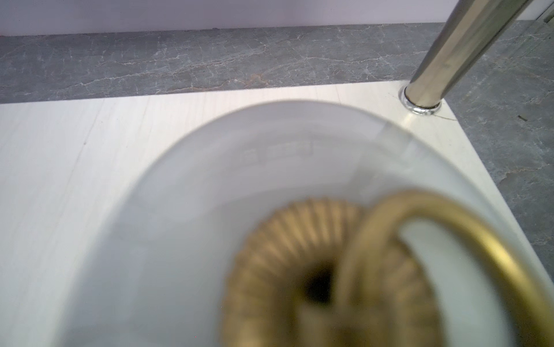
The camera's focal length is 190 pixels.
Question: How far into the scene is point <261, 105>, counting from the camera? [inches]
Answer: I'd say 5.8 in.

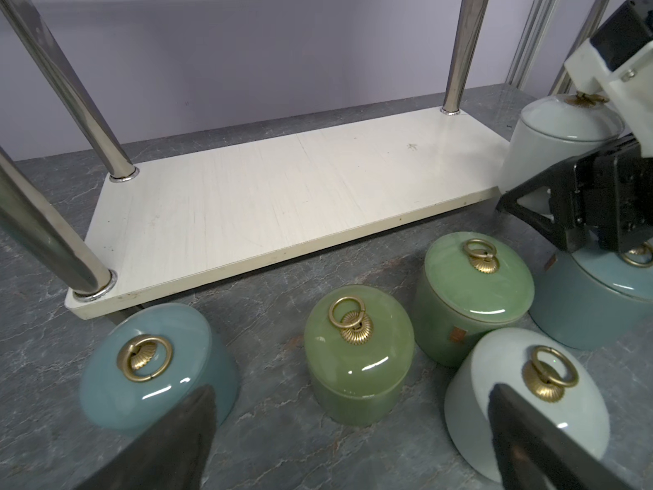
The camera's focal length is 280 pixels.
Question: How far into the scene is point <373, 473>, counting from the camera? [inches]
Answer: I'd say 7.9 in.

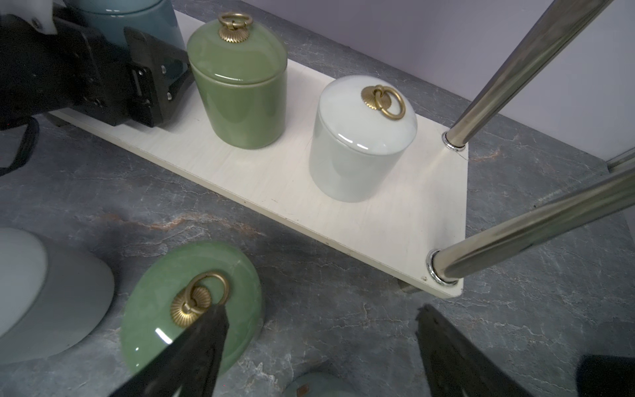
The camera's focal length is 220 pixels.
Question: How far into the scene is point <553, 366>, counting from the camera? [inches]
Answer: I'd say 9.4 in.

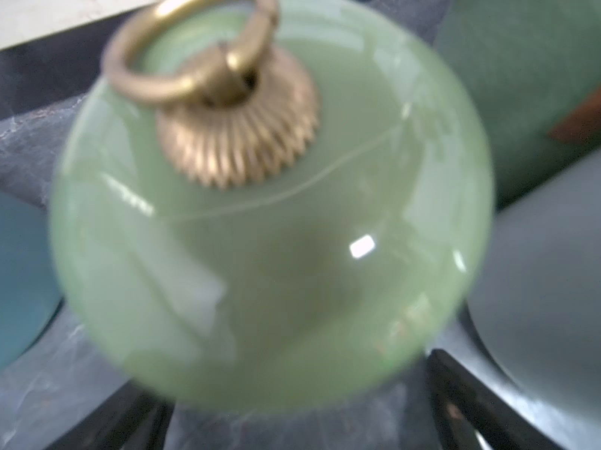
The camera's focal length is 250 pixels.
Question: How far into the scene is point <502, 346>, counting from the camera? [inches]
Answer: I'd say 3.3 in.

